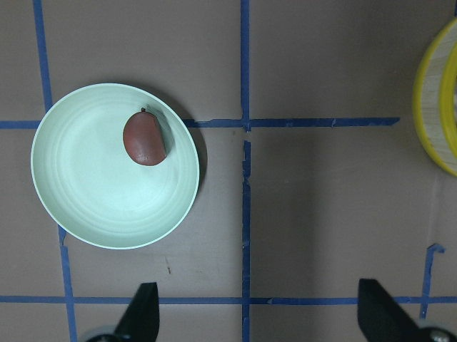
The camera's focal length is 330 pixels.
Which side of centre would the plate at (x=108, y=199) appear on in a copy of this photo wrongly mirrored left-to-right once, right or left?
Answer:
right
If this photo were mirrored horizontally, on which side of the mango would the gripper appear, right or left?
Answer:
left
When the gripper slides sideways to push the mango, which side of the gripper leads, left or right, from the camera's view?
Answer:
left
